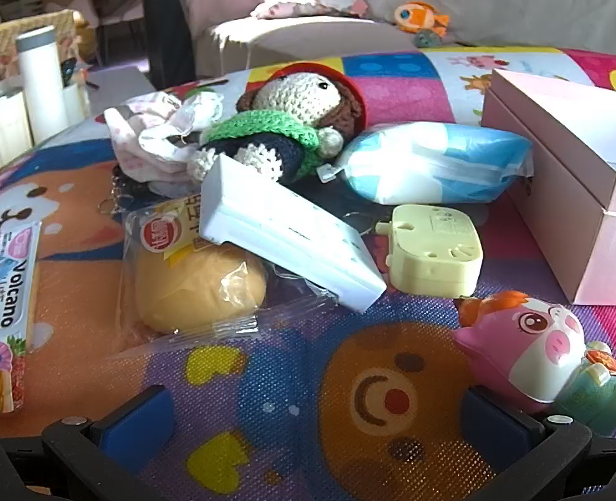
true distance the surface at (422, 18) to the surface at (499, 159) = 140.5 centimetres.
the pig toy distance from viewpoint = 12.3 centimetres.
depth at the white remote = 16.5 centimetres.
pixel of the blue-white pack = (438, 162)
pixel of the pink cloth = (154, 138)
